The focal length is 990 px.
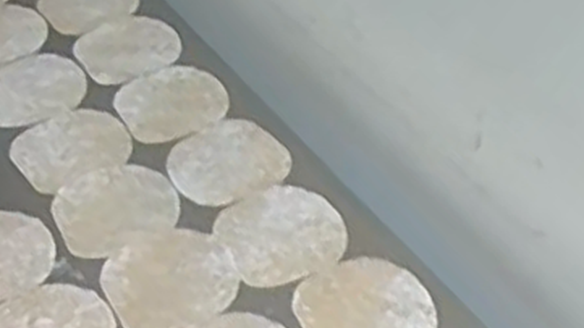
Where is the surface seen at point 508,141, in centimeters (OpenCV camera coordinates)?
(13.2, -1.4, 61.5)

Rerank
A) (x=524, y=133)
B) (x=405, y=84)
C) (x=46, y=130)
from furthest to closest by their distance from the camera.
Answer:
1. (x=46, y=130)
2. (x=405, y=84)
3. (x=524, y=133)

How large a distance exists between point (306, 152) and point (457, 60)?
5.19 inches

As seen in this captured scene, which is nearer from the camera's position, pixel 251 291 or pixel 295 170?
pixel 251 291

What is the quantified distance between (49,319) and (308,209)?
0.186 metres

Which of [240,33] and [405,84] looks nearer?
[405,84]

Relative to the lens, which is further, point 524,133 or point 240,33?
point 240,33

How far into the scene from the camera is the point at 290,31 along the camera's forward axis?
2.452 feet

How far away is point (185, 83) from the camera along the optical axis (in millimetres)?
783

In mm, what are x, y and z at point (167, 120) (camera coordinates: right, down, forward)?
(-95, -33, 756)

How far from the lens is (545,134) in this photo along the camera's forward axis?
0.598m

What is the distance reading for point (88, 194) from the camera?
705 mm

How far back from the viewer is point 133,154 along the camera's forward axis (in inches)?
28.87

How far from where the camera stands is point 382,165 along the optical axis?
0.677 metres

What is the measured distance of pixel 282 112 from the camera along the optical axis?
2.433 ft

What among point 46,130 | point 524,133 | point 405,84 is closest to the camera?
point 524,133

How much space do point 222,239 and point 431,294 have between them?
0.467ft

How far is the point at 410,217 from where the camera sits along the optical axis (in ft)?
2.163

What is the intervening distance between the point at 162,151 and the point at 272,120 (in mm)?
85

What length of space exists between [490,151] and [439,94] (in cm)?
5.6

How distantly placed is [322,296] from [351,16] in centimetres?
20.9

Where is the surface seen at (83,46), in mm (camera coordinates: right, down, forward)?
(-173, -98, 812)

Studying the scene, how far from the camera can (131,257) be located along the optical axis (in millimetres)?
664
